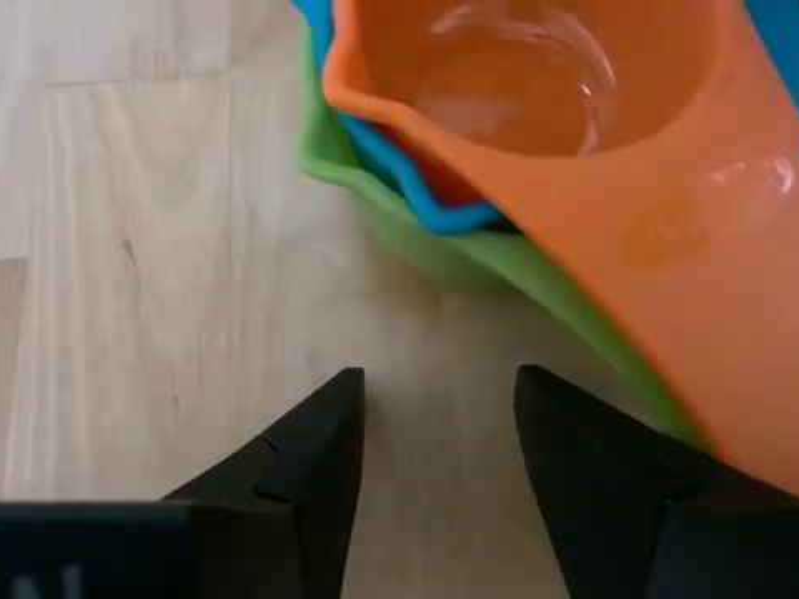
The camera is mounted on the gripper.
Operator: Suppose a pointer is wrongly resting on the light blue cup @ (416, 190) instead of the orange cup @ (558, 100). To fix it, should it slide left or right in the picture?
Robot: Right.
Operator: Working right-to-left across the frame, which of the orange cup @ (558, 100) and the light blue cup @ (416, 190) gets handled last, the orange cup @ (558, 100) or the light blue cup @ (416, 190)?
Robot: The light blue cup.
